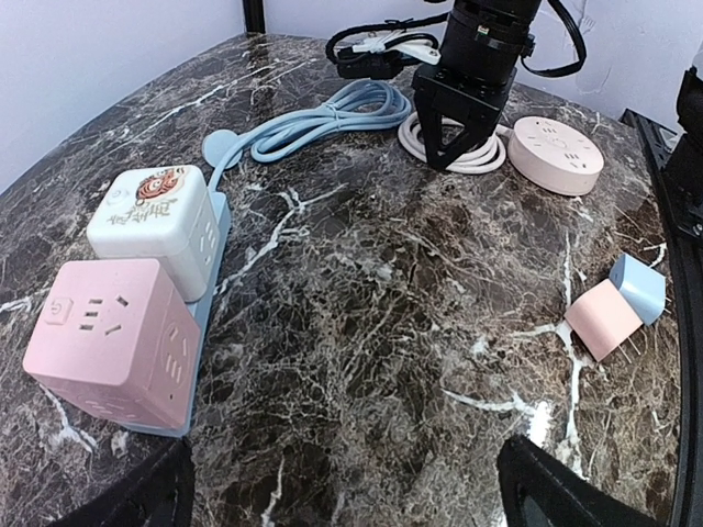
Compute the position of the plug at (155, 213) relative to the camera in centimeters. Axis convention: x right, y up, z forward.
(-9.1, 2.5, 16.6)
